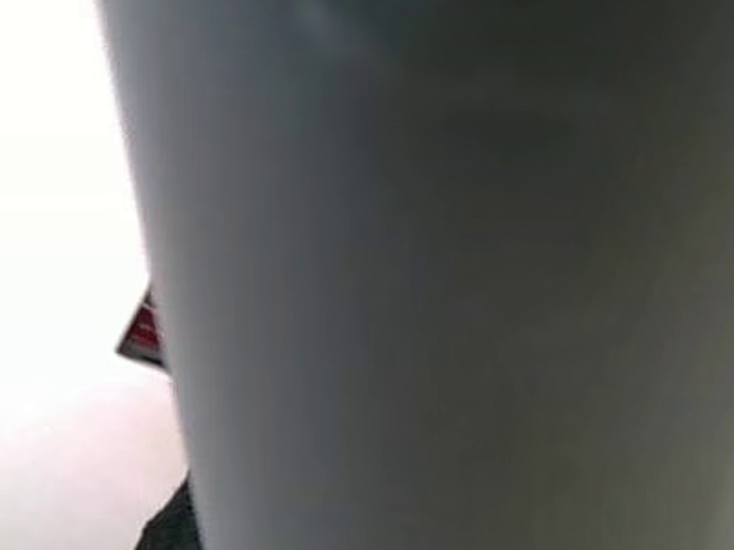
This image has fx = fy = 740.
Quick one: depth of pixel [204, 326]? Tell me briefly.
In this image, the depth of pixel [204, 326] is roughly 2.1 in.
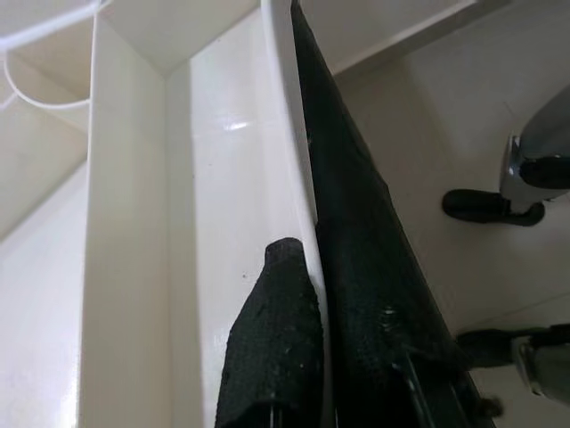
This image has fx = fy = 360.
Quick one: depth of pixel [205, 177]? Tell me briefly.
In this image, the depth of pixel [205, 177] is roughly 6.4 in.
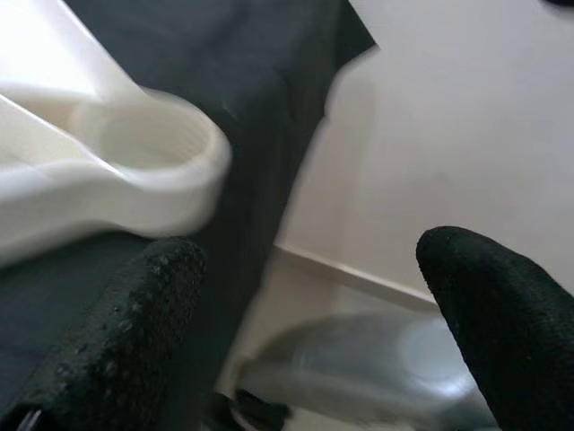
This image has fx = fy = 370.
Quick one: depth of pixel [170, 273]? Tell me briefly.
In this image, the depth of pixel [170, 273] is roughly 3.1 in.
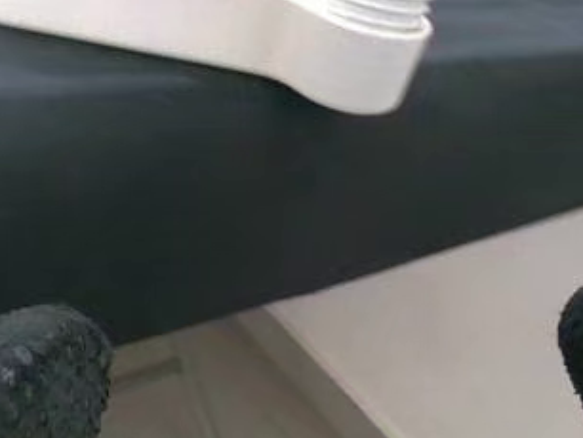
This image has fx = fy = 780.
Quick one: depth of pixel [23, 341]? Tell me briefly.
In this image, the depth of pixel [23, 341] is roughly 3.2 in.
